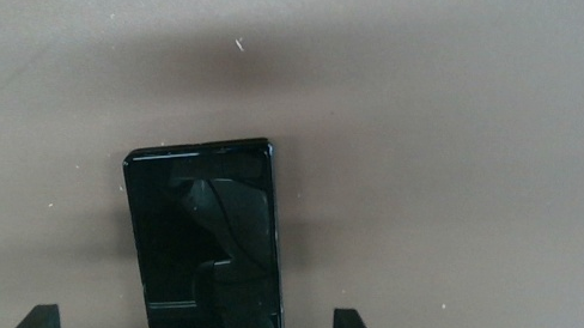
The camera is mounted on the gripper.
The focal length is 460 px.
Query: Estimate depth: the phone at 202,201. Round it.
Result: 22 cm
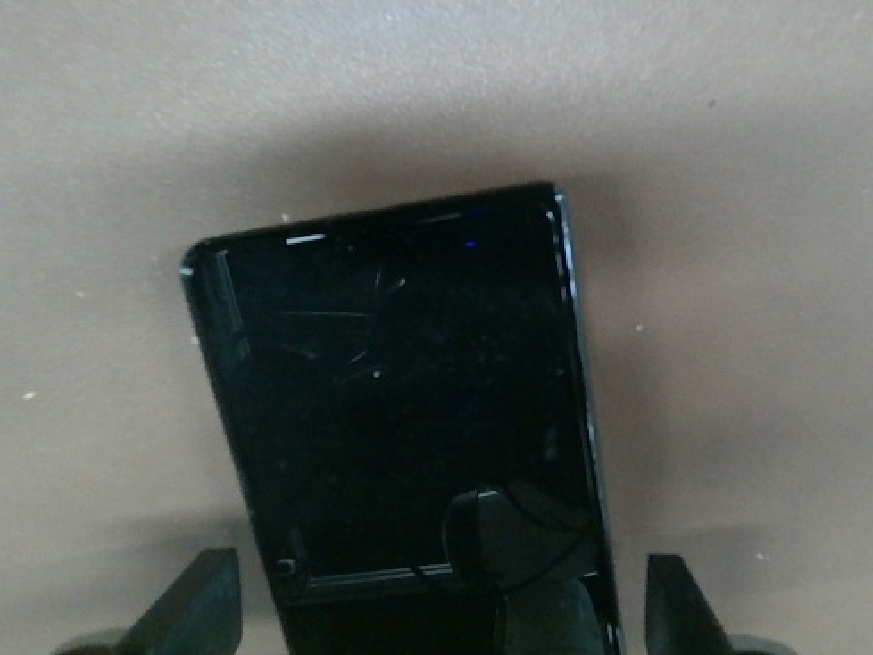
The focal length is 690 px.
Query: Estimate depth: the phone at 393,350. Round it.
Result: 13 cm
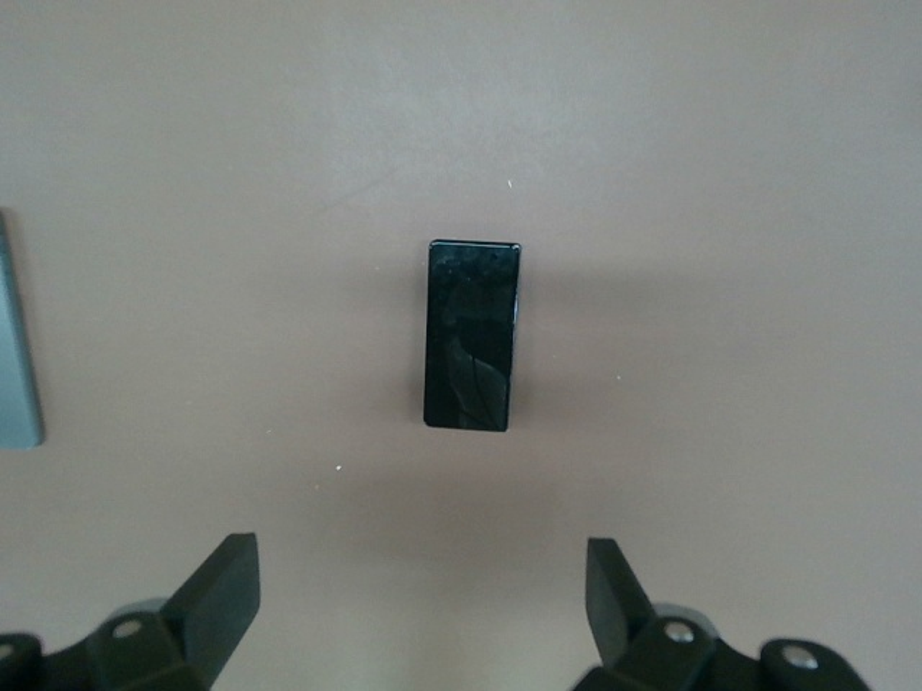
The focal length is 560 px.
Query: Estimate depth: the phone at 471,274. Round it.
Result: 44 cm
